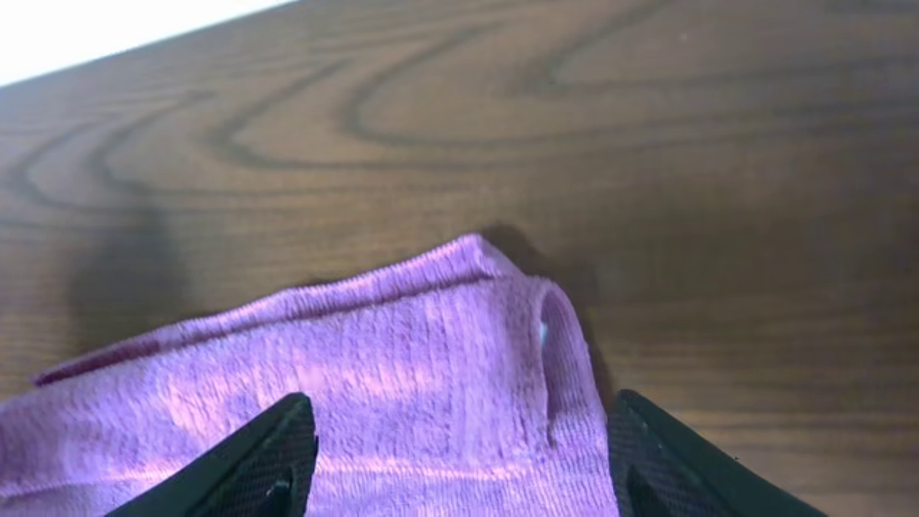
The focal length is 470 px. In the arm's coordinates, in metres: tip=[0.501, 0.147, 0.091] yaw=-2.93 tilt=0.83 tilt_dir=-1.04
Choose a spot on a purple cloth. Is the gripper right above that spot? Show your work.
Purple cloth: at (461, 418)
Going straight down, the gripper lands at: (519, 428)
Offset right in the image ≈ -0.024 m
Offset up in the image ≈ 0.003 m
Image right, in the arm's axes = (cos(yaw), sin(yaw)) = (cos(-2.93), sin(-2.93)) = (-0.978, -0.210)
Image up, in the arm's axes = (-sin(yaw), cos(yaw)) = (0.210, -0.978)
Move = offset right × image right + offset up × image up = -0.024 × (-0.978, -0.210) + 0.003 × (0.210, -0.978) = (0.024, 0.002) m
New position = tip + move = (0.501, 0.147) + (0.024, 0.002) = (0.525, 0.149) m
Distance to move = √(0.024² + 0.002²) = 0.024 m
Lined up (within 0.02 m)? 0.024 ≥ 0.02, so no
